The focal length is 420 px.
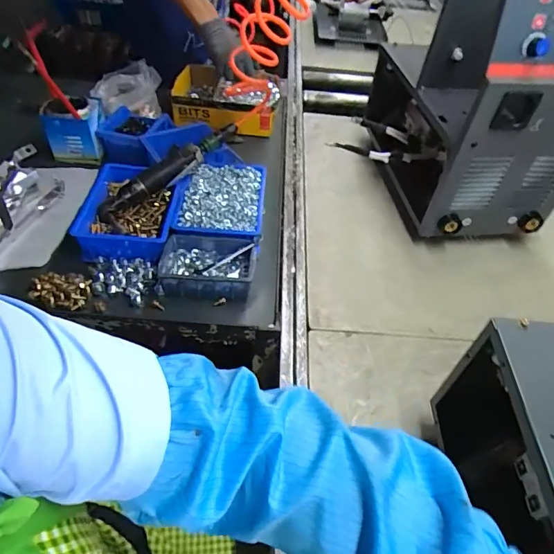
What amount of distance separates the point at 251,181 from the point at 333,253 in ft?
0.67

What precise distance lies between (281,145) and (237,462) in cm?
88.8

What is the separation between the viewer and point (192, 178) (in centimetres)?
78.2

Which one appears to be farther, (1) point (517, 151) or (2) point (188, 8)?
(2) point (188, 8)

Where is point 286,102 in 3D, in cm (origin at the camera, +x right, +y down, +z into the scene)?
(2.5, -46.1, 111.6)

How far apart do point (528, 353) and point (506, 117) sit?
37.2 centimetres

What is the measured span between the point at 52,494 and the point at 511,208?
31.50 inches

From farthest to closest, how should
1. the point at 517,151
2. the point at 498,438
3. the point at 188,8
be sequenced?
the point at 188,8 > the point at 517,151 > the point at 498,438

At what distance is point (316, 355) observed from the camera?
0.64m

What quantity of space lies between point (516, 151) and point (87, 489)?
0.72 meters

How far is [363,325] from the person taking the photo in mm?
675

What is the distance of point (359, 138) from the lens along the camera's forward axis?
3.530 feet

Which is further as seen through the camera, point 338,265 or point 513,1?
point 338,265

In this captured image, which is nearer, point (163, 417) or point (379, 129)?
point (163, 417)

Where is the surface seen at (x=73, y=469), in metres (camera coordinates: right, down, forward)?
(-0.108, 0.103, 0.225)

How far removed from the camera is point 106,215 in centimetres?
72.4

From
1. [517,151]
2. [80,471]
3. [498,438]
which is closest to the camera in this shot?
[80,471]

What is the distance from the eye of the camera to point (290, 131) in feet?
3.51

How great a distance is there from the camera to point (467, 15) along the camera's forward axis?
0.68 m

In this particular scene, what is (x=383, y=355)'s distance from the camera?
63.9 centimetres

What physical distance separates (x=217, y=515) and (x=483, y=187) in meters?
0.67

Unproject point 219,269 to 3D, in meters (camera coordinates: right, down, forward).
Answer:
(-0.093, -0.013, 0.686)

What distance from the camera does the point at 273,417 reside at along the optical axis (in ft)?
0.87
